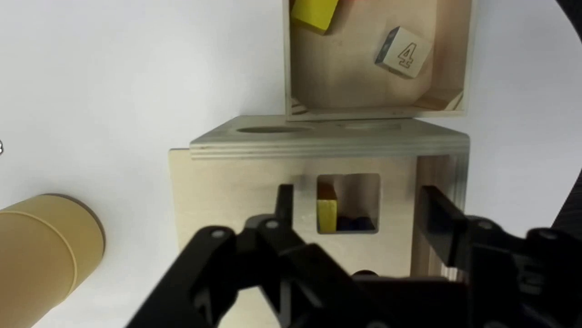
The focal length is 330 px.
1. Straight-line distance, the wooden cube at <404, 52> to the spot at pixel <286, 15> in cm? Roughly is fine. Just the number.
10
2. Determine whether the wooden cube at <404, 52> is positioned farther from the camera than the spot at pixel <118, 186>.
no
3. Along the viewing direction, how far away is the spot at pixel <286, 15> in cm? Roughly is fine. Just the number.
23
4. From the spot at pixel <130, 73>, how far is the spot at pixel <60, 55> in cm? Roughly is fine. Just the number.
6
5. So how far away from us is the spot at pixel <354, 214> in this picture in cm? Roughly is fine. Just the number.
20
